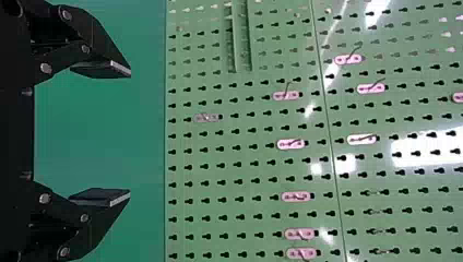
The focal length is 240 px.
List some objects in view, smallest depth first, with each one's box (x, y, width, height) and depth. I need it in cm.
pink pegboard hook: [285, 228, 31, 12], 64.8 cm
pink pegboard hook: [452, 93, 11, 11], 66.4 cm
pink pegboard hook: [282, 191, 30, 11], 66.6 cm
pink pegboard hook: [347, 133, 31, 12], 67.8 cm
green metal pegboard: [166, 0, 297, 261], 69.2 cm
pink pegboard hook: [276, 139, 30, 12], 69.7 cm
pink pegboard hook: [357, 83, 28, 12], 69.9 cm
pink pegboard hook: [334, 53, 30, 13], 72.5 cm
pink pegboard hook: [273, 91, 27, 11], 72.9 cm

